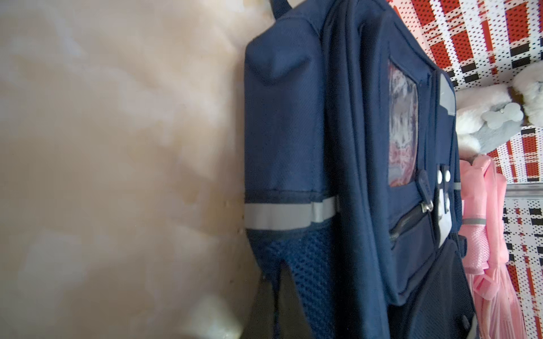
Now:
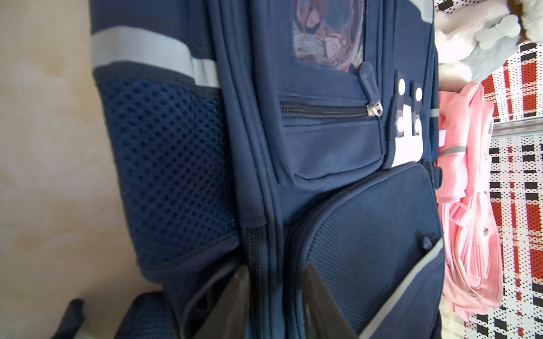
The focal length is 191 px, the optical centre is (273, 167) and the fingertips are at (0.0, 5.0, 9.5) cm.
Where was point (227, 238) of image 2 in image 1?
out of view
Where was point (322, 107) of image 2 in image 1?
[401, 219]
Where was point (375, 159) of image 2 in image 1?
[430, 251]
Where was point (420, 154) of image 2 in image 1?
[450, 228]
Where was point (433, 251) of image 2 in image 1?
[472, 331]
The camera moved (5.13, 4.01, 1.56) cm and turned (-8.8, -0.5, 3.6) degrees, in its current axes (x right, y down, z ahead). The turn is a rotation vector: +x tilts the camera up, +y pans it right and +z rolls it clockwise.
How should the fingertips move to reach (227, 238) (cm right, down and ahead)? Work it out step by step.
Match in image 1: out of view, so can't triangulate
Estimated depth ≈ 8.0 cm
Right of the camera ≈ -1.9 cm
Down from the camera ≈ 2.8 cm
Offset = (right, down, depth) − fingertips = (-1.9, 2.8, 8.0) − (0.0, 5.0, 9.5) = (-1.9, -2.2, -1.5) cm
Would the fingertips close on that exact spot? no
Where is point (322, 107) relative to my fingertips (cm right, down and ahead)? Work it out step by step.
Match in image 1: (401, 219)
Lens distortion: small, but non-square pixels can throw off triangulation
Estimated depth ≈ 11.0 cm
Right of the camera ≈ 2.9 cm
Down from the camera ≈ -3.3 cm
Offset = (right, down, depth) − fingertips = (2.9, -3.3, 11.0) − (0.0, 5.0, 9.5) = (2.9, -8.3, 1.5) cm
Would the fingertips close on that exact spot? no
